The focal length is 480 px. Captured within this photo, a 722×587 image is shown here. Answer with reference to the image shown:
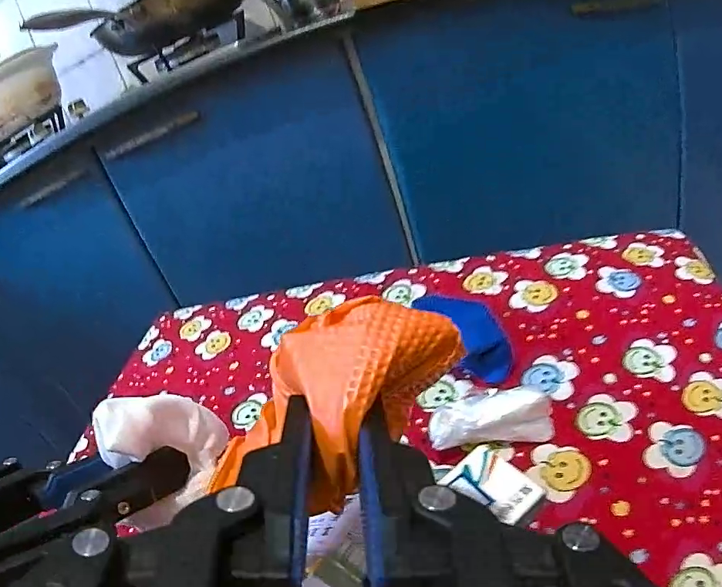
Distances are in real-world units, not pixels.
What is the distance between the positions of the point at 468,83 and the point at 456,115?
4.5 centimetres

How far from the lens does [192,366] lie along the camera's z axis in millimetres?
421

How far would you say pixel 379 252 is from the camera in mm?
685

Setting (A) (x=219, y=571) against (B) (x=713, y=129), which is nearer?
(A) (x=219, y=571)

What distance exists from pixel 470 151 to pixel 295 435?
56.4cm

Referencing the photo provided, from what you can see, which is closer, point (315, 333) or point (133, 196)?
point (315, 333)

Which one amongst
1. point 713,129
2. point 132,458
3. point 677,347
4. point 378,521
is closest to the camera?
point 378,521

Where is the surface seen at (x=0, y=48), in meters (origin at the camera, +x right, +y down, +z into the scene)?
(-0.942, -0.652, 0.853)

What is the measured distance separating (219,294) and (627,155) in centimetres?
66.0

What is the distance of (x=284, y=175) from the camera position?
61.1cm

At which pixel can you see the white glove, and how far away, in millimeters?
(160,425), 166 millimeters

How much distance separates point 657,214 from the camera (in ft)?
2.152

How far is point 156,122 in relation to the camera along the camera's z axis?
1.827 ft

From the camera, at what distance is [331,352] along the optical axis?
4.96 inches

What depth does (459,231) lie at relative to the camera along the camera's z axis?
664 mm

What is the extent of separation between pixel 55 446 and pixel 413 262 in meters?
0.937

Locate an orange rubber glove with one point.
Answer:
[368, 355]

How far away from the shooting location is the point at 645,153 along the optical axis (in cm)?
59.7

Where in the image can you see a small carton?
(499,487)

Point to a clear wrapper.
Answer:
(491, 417)

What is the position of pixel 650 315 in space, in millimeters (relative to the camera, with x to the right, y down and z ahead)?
(217, 17, 305)
